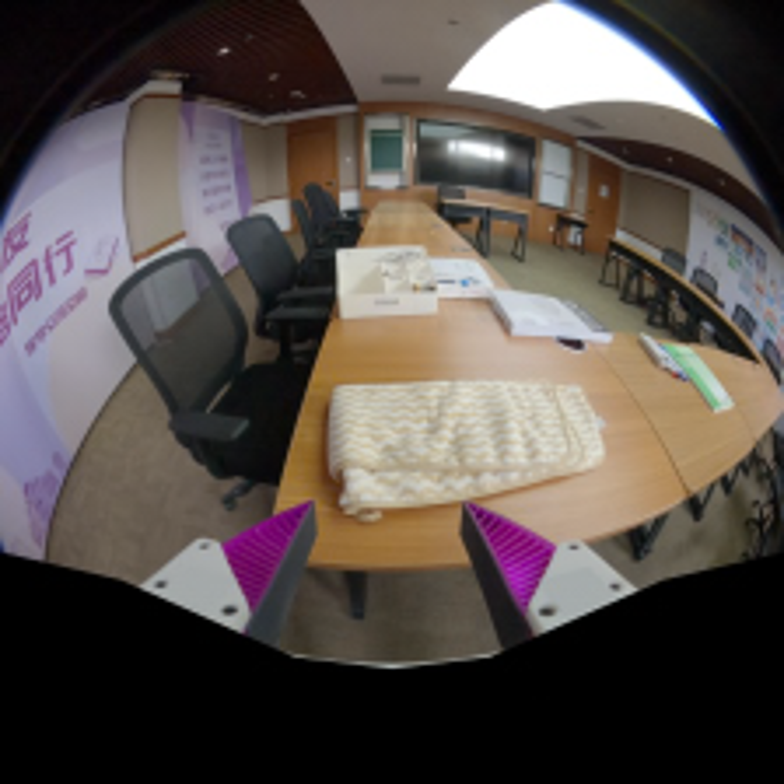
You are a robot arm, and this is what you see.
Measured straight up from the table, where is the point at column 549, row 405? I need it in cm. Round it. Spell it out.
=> three centimetres
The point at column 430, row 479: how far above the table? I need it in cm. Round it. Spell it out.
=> two centimetres
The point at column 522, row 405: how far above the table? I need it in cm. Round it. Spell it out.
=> three centimetres
